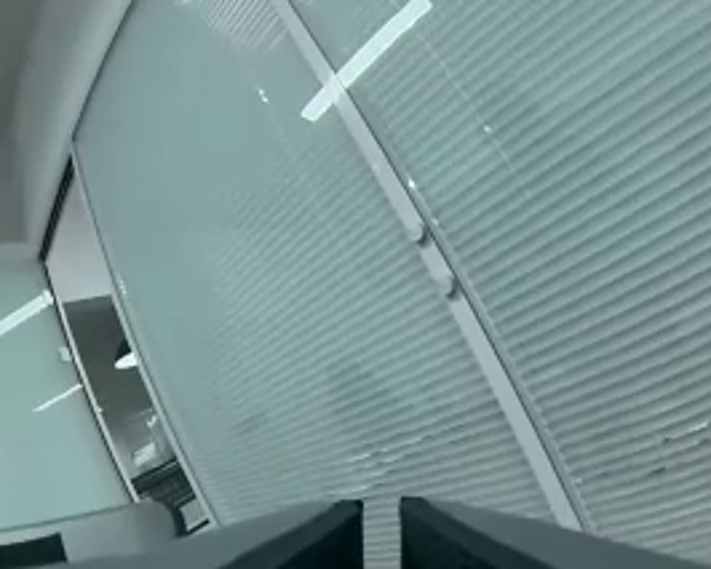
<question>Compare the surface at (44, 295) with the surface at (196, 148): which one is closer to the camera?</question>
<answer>the surface at (196, 148)</answer>
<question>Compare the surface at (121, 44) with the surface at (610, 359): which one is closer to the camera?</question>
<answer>the surface at (610, 359)</answer>
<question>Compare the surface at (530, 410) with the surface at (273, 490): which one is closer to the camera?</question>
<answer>the surface at (530, 410)</answer>
